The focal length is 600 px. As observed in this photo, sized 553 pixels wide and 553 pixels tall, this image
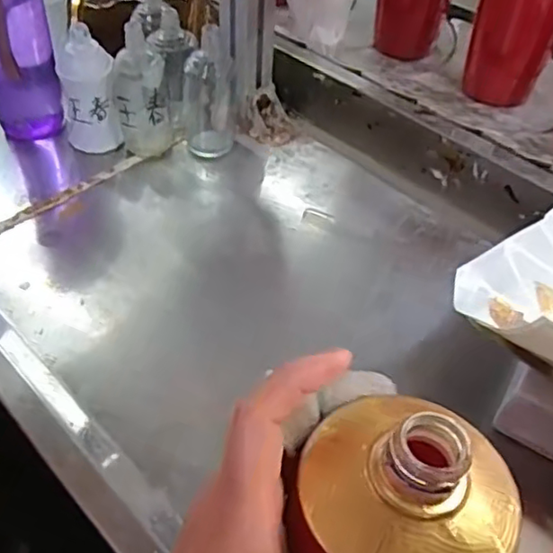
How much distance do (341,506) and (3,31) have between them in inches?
19.98

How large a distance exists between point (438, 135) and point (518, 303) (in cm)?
23.9

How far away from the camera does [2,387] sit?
412 mm

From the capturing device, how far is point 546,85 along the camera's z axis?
70.9cm

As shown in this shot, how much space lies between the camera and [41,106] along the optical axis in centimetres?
60.9

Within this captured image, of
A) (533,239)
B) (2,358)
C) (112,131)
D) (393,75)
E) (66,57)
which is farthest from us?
(393,75)

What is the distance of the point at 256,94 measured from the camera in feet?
2.145

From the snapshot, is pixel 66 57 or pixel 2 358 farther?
pixel 66 57

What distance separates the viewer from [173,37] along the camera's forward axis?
602mm

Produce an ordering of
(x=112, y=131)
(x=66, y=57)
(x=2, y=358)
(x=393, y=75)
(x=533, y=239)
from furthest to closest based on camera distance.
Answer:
(x=393, y=75)
(x=112, y=131)
(x=66, y=57)
(x=533, y=239)
(x=2, y=358)

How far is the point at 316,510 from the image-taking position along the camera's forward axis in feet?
0.701

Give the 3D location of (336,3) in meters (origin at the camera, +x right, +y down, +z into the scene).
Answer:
(0.042, -0.200, 0.468)

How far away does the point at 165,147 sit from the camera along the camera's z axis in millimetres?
631

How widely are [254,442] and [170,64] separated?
486 mm

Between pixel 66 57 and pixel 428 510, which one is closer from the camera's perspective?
pixel 428 510

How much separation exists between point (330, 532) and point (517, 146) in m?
0.507

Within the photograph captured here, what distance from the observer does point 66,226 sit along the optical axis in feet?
1.976

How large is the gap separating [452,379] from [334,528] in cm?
31.0

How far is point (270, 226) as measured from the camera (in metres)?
0.614

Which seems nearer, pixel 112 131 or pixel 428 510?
pixel 428 510

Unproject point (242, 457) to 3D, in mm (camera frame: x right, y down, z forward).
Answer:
(-13, 66, 215)

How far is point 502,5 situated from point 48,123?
0.462 metres

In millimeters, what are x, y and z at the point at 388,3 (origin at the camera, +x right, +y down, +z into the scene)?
(117, -292, 692)
